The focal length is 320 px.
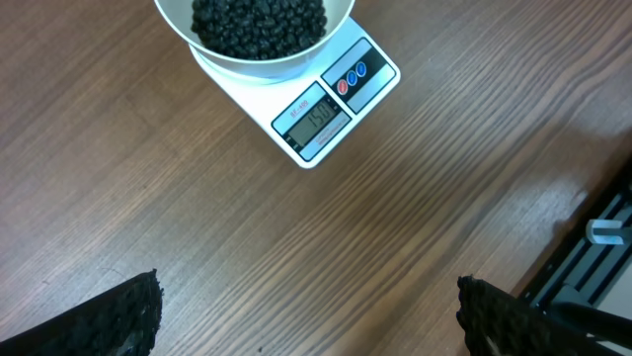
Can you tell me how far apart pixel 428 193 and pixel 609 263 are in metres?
0.210

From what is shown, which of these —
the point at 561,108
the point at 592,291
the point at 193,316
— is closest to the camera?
the point at 193,316

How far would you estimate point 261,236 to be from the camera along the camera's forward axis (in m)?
0.330

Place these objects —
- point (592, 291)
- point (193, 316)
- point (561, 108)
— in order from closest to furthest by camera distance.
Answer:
1. point (193, 316)
2. point (592, 291)
3. point (561, 108)

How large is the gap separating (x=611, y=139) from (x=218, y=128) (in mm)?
462

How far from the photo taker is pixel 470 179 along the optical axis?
35.9cm

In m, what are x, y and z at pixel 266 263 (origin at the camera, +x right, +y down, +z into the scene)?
(-0.053, 0.086, 0.327)

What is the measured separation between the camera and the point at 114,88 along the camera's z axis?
33.2 cm

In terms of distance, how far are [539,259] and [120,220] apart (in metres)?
0.451

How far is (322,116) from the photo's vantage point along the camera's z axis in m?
0.330

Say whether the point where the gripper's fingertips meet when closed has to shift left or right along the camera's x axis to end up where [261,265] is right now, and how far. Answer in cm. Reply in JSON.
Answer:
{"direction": "left", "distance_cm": 5.7}

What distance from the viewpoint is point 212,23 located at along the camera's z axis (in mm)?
293

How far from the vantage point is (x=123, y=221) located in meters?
0.318

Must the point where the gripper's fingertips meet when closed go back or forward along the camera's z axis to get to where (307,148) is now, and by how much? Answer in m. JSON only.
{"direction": "forward", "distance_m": 0.231}

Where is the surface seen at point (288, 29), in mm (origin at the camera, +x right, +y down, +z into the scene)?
(-27, -139, 296)

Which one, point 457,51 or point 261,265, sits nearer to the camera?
point 261,265

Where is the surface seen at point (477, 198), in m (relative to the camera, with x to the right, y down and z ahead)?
(0.179, 0.022, 0.358)

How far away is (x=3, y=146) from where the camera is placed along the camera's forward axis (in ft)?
1.036

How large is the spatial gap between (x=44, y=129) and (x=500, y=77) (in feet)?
1.644

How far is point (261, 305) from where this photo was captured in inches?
12.70

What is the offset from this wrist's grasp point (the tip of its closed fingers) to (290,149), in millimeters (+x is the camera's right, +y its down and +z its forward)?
(-26, -63, 229)

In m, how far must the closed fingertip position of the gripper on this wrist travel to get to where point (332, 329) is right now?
0.262

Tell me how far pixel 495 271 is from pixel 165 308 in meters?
0.349

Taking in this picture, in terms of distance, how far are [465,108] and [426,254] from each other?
0.173 metres

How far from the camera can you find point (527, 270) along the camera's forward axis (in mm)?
355

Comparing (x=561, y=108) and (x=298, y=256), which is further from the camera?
(x=561, y=108)

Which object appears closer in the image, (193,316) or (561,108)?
(193,316)
